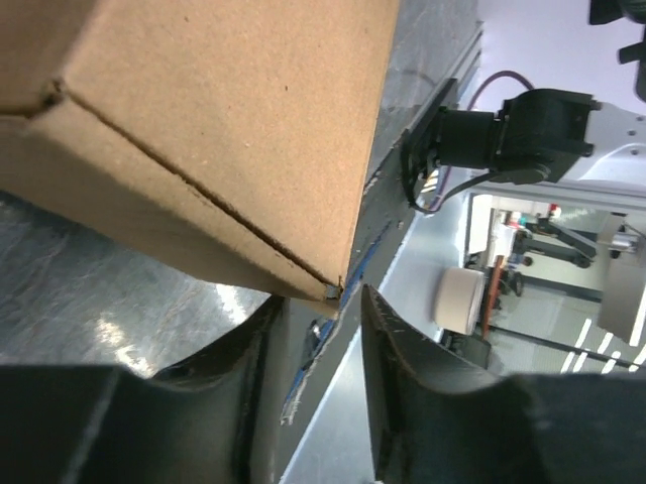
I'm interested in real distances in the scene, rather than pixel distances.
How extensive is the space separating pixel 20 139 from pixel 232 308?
0.146 meters

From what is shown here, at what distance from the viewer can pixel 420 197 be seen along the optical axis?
442 mm

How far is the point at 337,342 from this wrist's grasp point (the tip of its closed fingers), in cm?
17.7

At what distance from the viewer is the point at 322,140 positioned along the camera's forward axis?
122mm

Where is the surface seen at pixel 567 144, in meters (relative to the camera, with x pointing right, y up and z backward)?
(0.218, 0.090, -0.358)

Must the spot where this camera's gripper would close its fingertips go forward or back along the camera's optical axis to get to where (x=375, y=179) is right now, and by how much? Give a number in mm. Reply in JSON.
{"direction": "forward", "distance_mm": 184}

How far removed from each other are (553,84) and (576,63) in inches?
1.66

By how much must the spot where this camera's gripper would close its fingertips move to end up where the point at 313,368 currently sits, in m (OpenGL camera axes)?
(-0.009, -0.070, -0.131)

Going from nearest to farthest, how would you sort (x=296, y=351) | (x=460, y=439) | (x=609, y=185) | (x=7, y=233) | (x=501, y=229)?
1. (x=460, y=439)
2. (x=7, y=233)
3. (x=296, y=351)
4. (x=609, y=185)
5. (x=501, y=229)

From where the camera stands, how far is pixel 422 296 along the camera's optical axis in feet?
1.967

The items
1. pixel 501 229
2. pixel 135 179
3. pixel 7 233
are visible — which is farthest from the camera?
pixel 501 229

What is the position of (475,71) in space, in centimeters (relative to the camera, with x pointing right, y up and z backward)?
(24.3, 28.5, -65.2)

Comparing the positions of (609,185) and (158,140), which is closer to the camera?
(158,140)

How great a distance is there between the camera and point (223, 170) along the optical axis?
8.3 cm

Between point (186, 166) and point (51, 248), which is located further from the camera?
point (51, 248)

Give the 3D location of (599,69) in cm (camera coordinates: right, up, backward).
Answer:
(41.3, 26.7, -59.9)

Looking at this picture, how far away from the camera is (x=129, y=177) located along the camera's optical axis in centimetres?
6.3

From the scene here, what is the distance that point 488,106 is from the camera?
2.315ft

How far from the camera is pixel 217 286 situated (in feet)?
0.590

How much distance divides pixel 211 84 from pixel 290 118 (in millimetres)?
29

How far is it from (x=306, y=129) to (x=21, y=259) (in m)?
0.085

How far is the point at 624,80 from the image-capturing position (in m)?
0.595

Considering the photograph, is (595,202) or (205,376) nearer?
(205,376)

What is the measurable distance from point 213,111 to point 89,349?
9.5 cm

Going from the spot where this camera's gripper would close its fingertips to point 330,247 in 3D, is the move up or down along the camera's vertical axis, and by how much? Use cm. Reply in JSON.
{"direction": "up", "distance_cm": 1.8}

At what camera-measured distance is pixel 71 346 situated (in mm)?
122

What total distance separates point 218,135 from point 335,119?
0.056 metres
